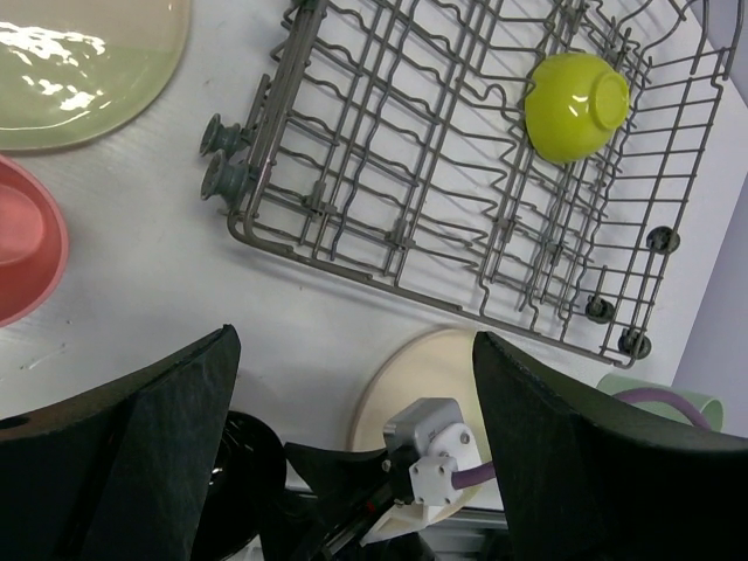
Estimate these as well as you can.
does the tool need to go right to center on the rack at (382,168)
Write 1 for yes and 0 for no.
1
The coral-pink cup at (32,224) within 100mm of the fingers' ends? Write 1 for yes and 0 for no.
0
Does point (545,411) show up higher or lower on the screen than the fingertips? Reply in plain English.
Point (545,411) is lower in the image.
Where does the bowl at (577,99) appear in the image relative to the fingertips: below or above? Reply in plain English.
The bowl at (577,99) appears above the fingertips in the image.
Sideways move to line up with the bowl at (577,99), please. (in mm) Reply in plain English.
For the fingers to line up with the bowl at (577,99), the hand should shift 196mm to the right.
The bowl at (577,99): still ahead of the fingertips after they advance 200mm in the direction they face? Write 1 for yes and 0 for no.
1
